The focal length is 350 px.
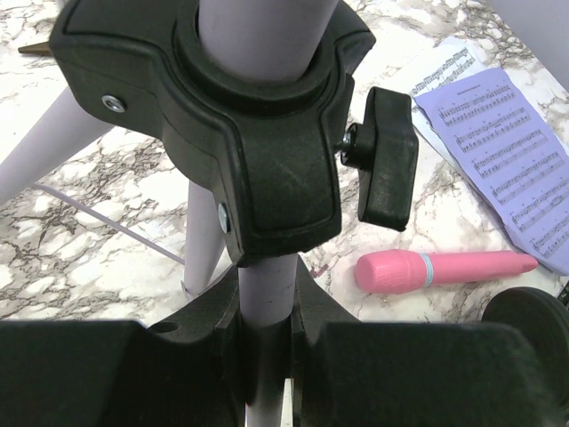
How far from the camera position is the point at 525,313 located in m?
0.32

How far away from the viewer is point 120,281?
29.7 centimetres

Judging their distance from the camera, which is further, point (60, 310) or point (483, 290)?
point (483, 290)

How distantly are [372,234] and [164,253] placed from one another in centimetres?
21.8

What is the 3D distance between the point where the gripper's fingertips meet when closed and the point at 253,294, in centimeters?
7.1

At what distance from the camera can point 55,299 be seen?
27.9cm

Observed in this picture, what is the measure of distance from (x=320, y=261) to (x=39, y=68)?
33.9 centimetres

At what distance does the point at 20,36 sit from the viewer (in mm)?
347

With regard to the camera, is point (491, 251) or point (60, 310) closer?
point (60, 310)

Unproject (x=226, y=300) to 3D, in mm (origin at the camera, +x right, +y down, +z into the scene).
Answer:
(-16, 22, 92)

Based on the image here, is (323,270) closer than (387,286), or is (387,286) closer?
(387,286)

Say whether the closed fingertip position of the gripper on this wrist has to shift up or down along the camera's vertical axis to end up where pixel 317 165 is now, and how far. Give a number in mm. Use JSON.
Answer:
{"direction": "up", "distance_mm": 28}

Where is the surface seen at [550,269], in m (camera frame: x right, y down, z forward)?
(0.338, 0.067, 0.442)

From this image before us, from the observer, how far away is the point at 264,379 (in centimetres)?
9.6

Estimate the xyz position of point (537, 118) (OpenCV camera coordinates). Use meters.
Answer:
(0.394, -0.156, 0.543)

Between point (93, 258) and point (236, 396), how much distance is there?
0.870ft

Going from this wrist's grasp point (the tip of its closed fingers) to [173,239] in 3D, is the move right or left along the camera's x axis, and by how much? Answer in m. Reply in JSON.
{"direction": "left", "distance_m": 0.098}

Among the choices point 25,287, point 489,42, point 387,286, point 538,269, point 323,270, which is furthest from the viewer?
point 489,42

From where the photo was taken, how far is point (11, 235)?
285 millimetres

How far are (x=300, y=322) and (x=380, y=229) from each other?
1.079 feet

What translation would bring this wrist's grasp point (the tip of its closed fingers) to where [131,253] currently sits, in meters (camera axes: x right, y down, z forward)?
(-0.132, 0.013, 0.158)

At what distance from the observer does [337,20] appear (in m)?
0.07

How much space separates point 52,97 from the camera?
13.17 inches

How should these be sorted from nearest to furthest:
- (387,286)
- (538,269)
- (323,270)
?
1. (387,286)
2. (323,270)
3. (538,269)

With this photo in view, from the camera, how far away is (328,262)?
0.36m

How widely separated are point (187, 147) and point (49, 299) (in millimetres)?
287

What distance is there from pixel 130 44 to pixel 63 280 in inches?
11.40
